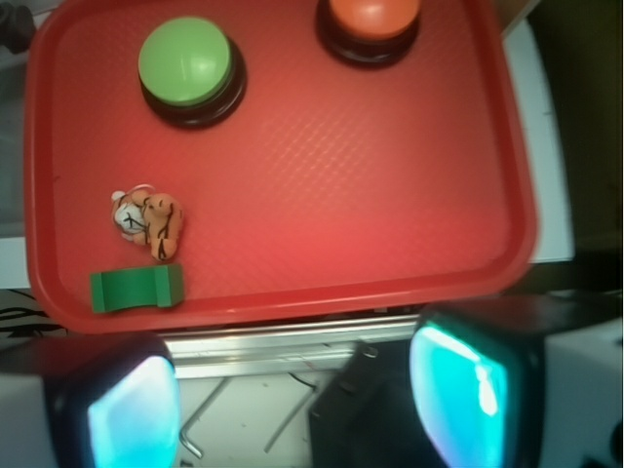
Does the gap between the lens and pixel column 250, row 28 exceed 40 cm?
No
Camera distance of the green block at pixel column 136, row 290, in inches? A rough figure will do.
About 9 in from the camera.
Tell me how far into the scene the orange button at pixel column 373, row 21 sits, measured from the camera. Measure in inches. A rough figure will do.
Approximately 10 in.
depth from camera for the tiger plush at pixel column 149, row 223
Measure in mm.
The camera is 231 mm from the tiger plush at pixel column 149, row 223.
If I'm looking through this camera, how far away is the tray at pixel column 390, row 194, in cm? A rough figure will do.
26 cm or so.
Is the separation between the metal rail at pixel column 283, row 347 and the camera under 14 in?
Yes
